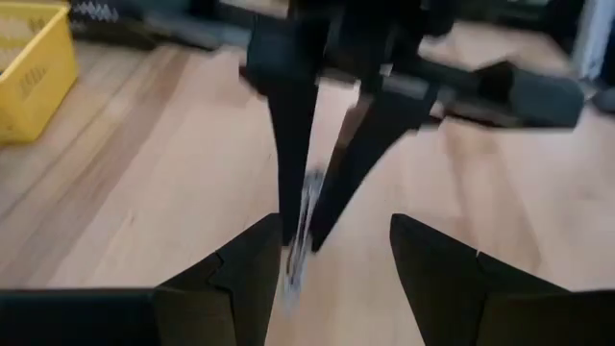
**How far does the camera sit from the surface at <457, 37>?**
42 centimeters

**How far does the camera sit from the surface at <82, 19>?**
29 centimeters

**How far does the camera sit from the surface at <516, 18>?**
45 centimeters

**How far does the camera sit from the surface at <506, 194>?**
24 centimeters

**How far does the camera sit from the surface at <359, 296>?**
18 centimeters

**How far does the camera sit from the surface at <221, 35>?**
12 centimeters

